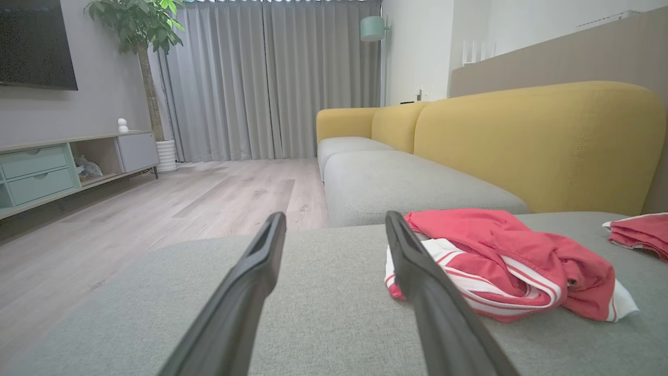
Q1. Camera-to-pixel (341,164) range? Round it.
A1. The image puts pixel (341,164) at a depth of 131 centimetres.

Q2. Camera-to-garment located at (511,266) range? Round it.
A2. The image puts the garment located at (511,266) at a depth of 28 centimetres.

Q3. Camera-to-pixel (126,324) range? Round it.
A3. The image puts pixel (126,324) at a depth of 28 centimetres.

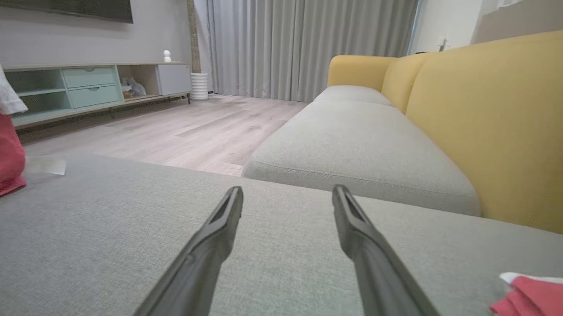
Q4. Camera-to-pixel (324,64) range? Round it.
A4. The image puts pixel (324,64) at a depth of 336 centimetres.

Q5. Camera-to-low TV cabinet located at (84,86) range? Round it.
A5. The image puts the low TV cabinet located at (84,86) at a depth of 177 centimetres.

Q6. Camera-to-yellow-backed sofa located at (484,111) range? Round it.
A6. The image puts the yellow-backed sofa located at (484,111) at a depth of 56 centimetres.

